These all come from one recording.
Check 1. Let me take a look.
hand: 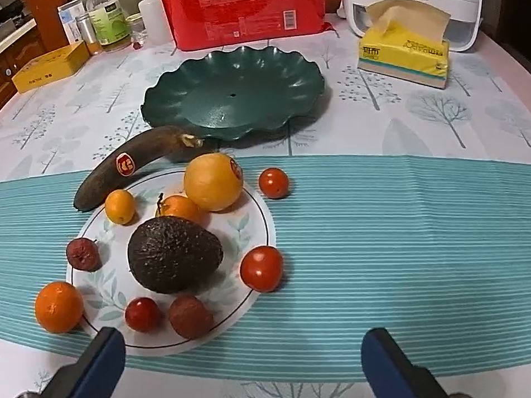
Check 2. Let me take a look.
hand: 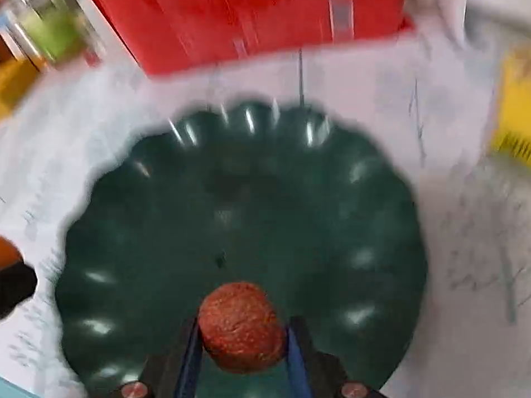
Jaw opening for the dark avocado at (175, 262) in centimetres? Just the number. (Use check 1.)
7.0
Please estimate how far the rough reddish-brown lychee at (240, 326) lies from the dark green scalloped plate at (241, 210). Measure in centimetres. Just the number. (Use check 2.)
13.0
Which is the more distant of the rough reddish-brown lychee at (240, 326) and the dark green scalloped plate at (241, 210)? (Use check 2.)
dark green scalloped plate
